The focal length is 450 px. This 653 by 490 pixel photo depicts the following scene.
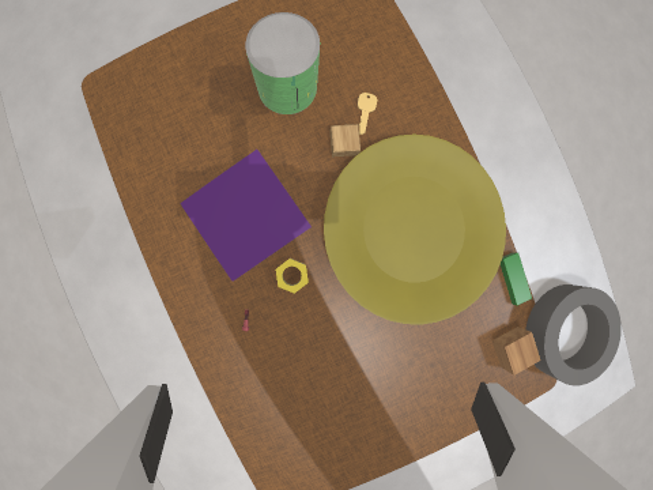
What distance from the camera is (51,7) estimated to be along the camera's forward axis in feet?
1.558

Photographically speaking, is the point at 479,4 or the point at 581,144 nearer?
the point at 479,4

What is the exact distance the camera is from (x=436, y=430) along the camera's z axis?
0.495 meters

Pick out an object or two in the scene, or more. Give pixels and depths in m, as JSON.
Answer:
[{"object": "plate", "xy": [415, 229], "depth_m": 0.490}, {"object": "tile", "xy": [245, 215], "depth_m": 0.482}, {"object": "cube", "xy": [344, 140], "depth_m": 0.462}, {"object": "block", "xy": [516, 278], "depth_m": 0.486}, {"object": "key", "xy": [366, 109], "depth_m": 0.488}, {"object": "nut", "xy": [285, 283], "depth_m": 0.470}]

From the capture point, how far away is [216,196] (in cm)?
48.1

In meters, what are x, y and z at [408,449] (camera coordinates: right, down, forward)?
(0.101, 0.242, 0.494)

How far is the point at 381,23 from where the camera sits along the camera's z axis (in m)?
0.494

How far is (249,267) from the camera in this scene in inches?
18.98

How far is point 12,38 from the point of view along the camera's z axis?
0.472 metres

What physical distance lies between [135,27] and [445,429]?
2.030 ft

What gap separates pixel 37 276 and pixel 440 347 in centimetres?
116.2

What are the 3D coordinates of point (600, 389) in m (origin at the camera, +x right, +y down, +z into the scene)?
(0.371, 0.192, 0.510)

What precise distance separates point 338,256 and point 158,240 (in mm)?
200

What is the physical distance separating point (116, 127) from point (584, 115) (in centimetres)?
131.0

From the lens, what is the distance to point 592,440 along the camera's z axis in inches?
47.79

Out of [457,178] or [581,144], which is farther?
[581,144]

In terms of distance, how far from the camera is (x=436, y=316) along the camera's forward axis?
47.5 cm
